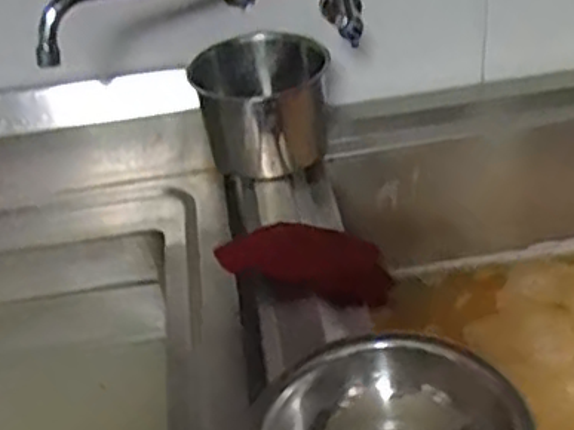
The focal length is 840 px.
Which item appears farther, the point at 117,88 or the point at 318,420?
the point at 117,88

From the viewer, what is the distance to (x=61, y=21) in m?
0.816

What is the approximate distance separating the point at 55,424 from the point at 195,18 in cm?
61.9

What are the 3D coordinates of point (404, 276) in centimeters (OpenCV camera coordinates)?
(15.5, 8.1, 110.2)

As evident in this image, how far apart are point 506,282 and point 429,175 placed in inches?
6.66

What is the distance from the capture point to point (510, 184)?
1.099 meters

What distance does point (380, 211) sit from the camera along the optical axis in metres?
1.065

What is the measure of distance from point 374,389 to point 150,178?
508 millimetres

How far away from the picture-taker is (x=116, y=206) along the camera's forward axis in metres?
1.029

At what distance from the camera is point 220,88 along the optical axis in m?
0.971

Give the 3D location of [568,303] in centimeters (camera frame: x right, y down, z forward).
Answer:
(34.7, 10.9, 102.5)

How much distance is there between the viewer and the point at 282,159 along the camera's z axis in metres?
0.948

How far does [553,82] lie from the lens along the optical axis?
3.325 ft

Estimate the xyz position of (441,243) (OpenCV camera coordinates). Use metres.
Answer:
(0.210, 0.039, 1.134)

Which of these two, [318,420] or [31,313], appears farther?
[31,313]

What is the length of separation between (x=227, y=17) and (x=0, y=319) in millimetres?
464

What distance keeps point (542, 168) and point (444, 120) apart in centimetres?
17.8

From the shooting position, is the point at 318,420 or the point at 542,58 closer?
the point at 318,420

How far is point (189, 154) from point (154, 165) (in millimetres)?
44

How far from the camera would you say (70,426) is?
1205 mm

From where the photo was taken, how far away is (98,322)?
1.047 m
